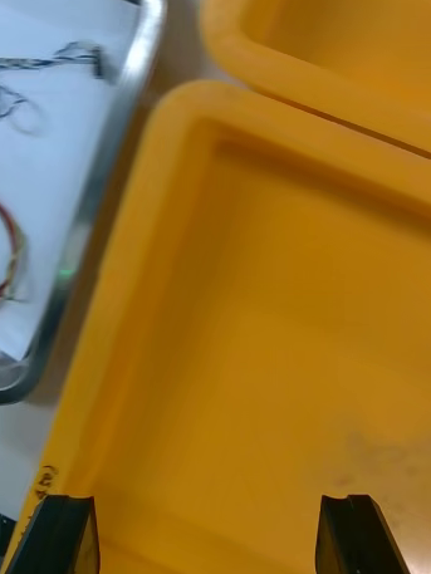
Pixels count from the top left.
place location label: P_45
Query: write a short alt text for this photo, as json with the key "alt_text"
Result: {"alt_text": "gripper fingers over a yellow-orange plastic tray, next to a metal-rimmed tray with wires"}
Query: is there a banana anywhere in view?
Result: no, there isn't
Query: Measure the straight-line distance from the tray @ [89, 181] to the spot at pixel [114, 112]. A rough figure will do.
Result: The Euclidean distance from the tray @ [89, 181] to the spot at pixel [114, 112] measures 36 mm.
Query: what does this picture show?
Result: a close view down into an empty-looking yellow-orange plastic tray, with part of another one beside it, a metal-rimmed tray holding some wires at the left, and two dark gripper fingers at the bottom.
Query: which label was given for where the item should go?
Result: P_45
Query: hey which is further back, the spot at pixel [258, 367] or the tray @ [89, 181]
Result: Of the spot at pixel [258, 367] and the tray @ [89, 181], the one farther from the camera is the spot at pixel [258, 367].
